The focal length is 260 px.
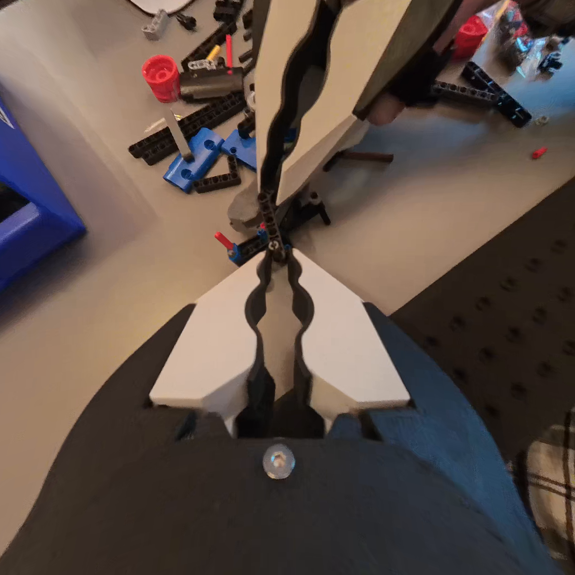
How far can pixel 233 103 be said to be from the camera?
0.734ft

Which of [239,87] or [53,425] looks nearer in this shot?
[53,425]

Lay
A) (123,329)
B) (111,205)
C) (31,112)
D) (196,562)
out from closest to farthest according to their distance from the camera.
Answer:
1. (196,562)
2. (123,329)
3. (111,205)
4. (31,112)

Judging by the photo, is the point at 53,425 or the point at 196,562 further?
the point at 53,425

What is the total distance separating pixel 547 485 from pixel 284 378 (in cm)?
17.1

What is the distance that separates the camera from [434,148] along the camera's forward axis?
21.3 centimetres

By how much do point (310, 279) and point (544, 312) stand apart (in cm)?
16.0

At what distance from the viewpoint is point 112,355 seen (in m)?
0.19

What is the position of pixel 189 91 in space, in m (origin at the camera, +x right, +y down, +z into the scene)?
(-0.087, -0.173, 0.223)

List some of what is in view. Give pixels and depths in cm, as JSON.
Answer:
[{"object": "blue bin", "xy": [10, 204], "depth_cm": 17.5}, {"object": "red hub", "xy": [160, 76], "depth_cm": 22.4}, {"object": "black beam", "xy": [269, 218], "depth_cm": 15.3}, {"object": "dark perforated mat", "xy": [508, 304], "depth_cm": 16.7}, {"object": "grey table", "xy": [71, 355], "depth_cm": 19.2}]

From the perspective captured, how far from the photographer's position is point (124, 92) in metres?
0.24

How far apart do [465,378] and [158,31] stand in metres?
0.39

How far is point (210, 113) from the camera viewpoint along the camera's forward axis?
8.66 inches

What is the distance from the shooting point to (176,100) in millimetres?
233

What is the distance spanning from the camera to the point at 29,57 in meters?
0.25

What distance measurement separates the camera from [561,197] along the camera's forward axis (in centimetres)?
18.7

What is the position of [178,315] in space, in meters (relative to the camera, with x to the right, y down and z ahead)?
(-0.037, 0.009, 0.089)

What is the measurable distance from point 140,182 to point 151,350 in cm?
20.0
